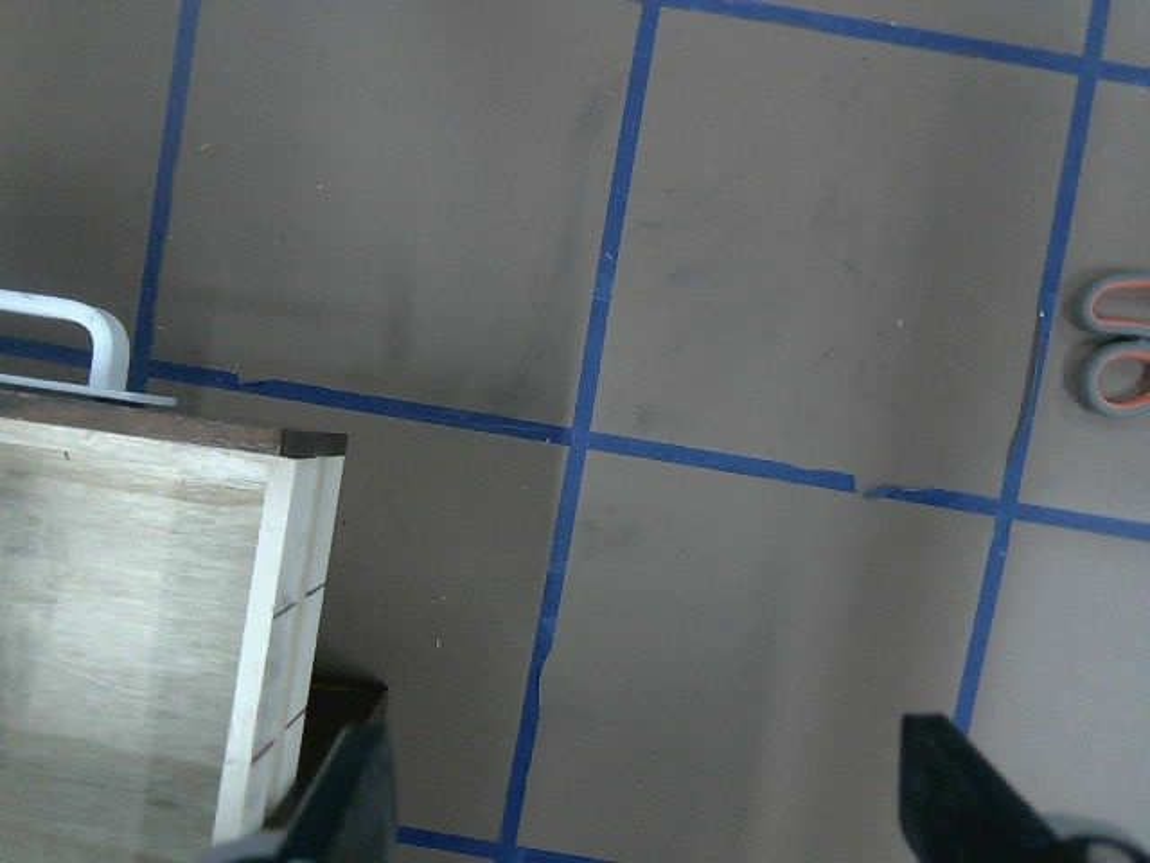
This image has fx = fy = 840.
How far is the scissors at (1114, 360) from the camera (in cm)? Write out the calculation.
True size ≈ 7.5 cm
Edges: (1114, 275), (1114, 416)
Size in pixels = 416 − 275 = 141 px
Depth = focal length × true size ÷ size in pixels = 840 × 7.5 ÷ 141 = 44.7 cm
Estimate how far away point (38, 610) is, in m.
0.339
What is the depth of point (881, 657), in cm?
46.5
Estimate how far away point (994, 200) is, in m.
0.447
